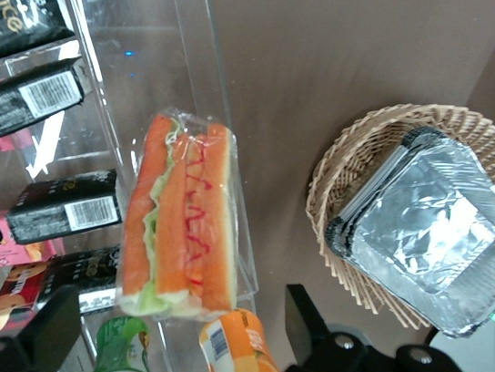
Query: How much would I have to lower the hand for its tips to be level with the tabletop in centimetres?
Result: Roughly 23.9cm
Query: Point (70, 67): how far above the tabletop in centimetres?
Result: Roughly 14.2cm
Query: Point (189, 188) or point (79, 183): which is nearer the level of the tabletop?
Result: Point (79, 183)
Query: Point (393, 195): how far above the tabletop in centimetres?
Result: Roughly 4.7cm
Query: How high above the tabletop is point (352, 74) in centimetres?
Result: Roughly 0.0cm
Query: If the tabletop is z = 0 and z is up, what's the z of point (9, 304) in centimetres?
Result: Roughly 10.1cm
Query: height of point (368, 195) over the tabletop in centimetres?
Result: Roughly 7.2cm
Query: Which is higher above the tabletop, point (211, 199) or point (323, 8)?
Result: Point (211, 199)
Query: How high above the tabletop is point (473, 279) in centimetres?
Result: Roughly 6.8cm
